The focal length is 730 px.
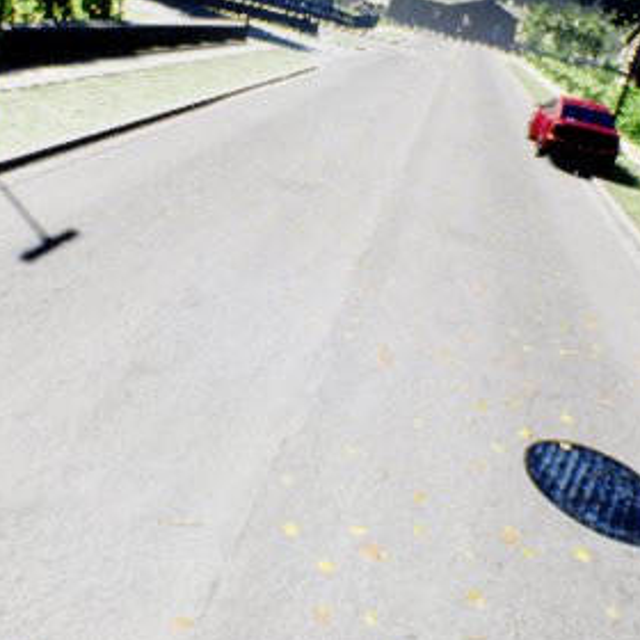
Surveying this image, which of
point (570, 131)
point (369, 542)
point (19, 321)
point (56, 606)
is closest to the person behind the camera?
point (56, 606)

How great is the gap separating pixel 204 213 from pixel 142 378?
3848 mm

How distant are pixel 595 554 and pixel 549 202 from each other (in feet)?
34.7

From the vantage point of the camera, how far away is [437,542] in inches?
187

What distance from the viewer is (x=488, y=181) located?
48.5ft

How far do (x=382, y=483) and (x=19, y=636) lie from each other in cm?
241

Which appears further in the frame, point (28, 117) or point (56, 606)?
point (28, 117)

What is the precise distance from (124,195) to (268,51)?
19.4 metres

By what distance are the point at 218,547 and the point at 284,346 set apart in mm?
2420

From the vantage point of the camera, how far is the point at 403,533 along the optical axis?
4.73 m

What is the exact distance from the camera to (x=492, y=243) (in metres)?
10.8

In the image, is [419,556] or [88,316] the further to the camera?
[88,316]

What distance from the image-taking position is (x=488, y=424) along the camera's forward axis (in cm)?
615

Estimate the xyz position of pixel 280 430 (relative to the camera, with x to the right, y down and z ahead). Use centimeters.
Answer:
(-29, 73, 532)

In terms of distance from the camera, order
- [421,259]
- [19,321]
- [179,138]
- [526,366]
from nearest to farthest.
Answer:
[19,321], [526,366], [421,259], [179,138]

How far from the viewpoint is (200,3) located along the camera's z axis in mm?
40930

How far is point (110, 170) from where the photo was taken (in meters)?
9.51

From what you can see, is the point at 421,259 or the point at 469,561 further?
the point at 421,259

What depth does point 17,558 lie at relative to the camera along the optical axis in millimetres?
3816

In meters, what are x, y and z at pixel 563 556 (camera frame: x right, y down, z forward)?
(1.52, 1.42, 4.94)

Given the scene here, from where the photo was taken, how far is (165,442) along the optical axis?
4.88m

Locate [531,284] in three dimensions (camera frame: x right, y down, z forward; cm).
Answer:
(273, -53, 958)

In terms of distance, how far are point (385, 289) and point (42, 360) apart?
13.0ft
